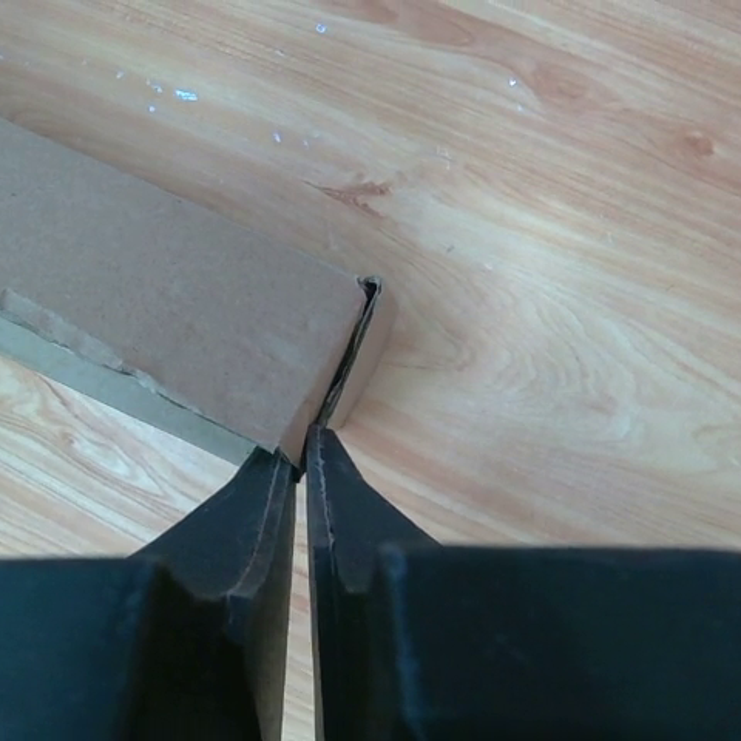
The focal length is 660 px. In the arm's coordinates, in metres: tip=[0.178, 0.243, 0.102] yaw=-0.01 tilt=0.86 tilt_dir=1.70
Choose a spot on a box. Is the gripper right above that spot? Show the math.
Box: pixel (187, 320)
Where the gripper would land: (330, 408)
Error right in the picture ≈ -0.012 m
Error up in the picture ≈ 0.028 m
Picture right, in the arm's axes = (cos(yaw), sin(yaw)) = (cos(-0.01), sin(-0.01)) = (1.000, -0.010)
Picture up, in the arm's axes = (-sin(yaw), cos(yaw)) = (0.010, 1.000)
Move = error right · picture right + error up · picture up = -0.012 · (1.000, -0.010) + 0.028 · (0.010, 1.000) = (-0.012, 0.028) m
Target = tip + move = (0.178, 0.243) + (-0.012, 0.028) = (0.166, 0.271) m
Distance to move = √((-0.012)² + 0.028²) = 0.030 m
Lined up (within 0.02 m)? 0.030 ≥ 0.02, so no
